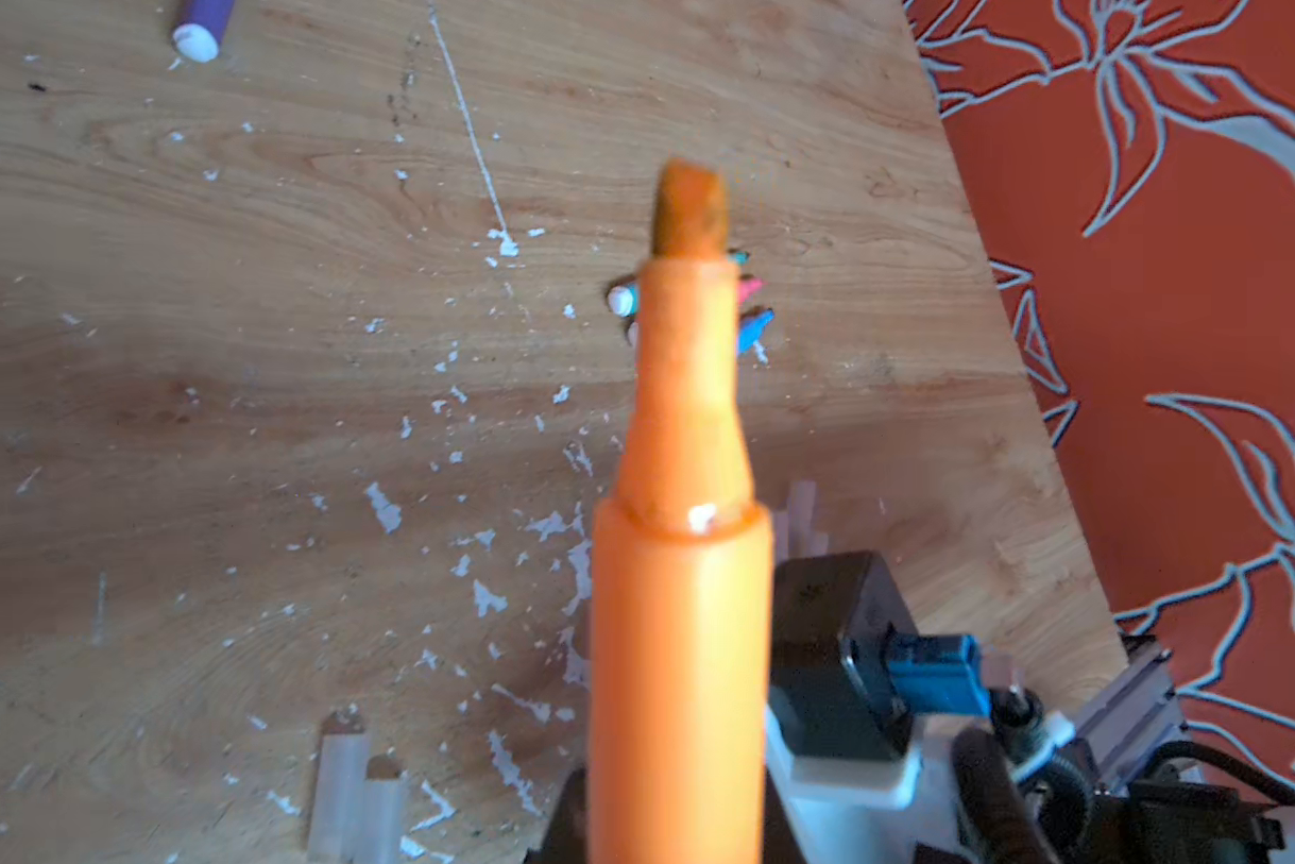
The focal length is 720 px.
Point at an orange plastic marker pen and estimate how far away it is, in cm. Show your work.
Location: (680, 534)
Edge pixels: (593, 608), (769, 613)
Span in pixels = √((769 − 593)² + (613 − 608)²) = 176 px
Real span ≈ 1.5 cm
Distance from the camera = focal length × real span ÷ span in pixels = 720 × 1.5 ÷ 176 = 6.1 cm
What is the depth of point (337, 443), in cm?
28.6
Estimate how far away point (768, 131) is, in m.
0.542
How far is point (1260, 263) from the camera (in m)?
0.619
